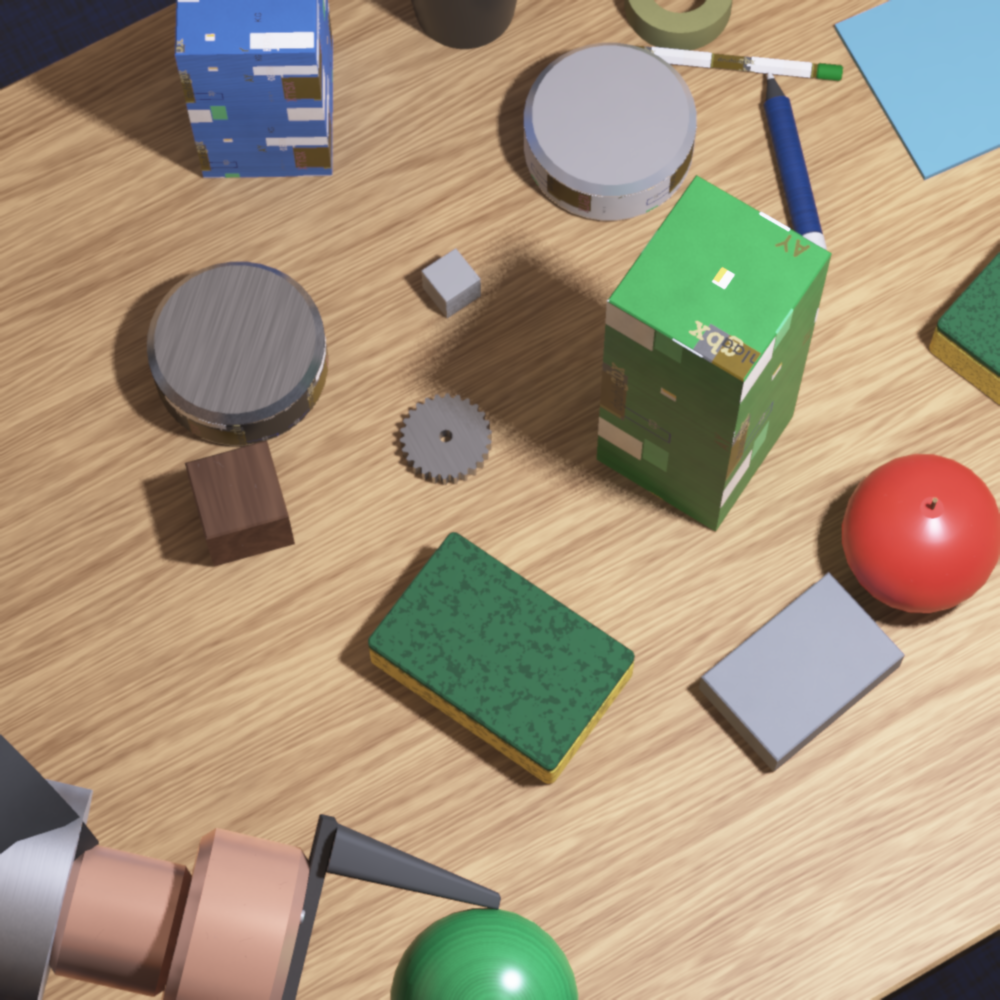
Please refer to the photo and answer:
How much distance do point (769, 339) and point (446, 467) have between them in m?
0.225

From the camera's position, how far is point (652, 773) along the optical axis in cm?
129.8

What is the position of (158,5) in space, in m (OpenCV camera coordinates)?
(-0.287, -0.415, 2.362)

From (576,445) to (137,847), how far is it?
28.3cm

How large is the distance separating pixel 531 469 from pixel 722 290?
0.202 m

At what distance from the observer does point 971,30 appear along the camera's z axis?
142.8 cm

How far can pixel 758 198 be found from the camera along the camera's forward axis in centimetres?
140.1

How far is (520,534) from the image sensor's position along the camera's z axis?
1339 millimetres

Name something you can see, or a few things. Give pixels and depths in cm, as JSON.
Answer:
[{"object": "marker", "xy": [792, 164], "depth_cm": 139.2}, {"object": "can", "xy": [609, 131], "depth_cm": 137.5}]

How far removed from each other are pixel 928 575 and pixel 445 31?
1.235 ft

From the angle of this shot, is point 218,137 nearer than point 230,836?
No

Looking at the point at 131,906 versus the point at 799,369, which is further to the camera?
the point at 799,369

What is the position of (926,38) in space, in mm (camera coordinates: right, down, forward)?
(216, -234, 1426)

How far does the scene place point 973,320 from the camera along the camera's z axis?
1.340 meters

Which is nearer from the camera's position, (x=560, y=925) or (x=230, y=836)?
(x=230, y=836)

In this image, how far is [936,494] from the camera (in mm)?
1273

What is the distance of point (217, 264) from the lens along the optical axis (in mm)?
1355

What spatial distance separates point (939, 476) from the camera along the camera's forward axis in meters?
1.278
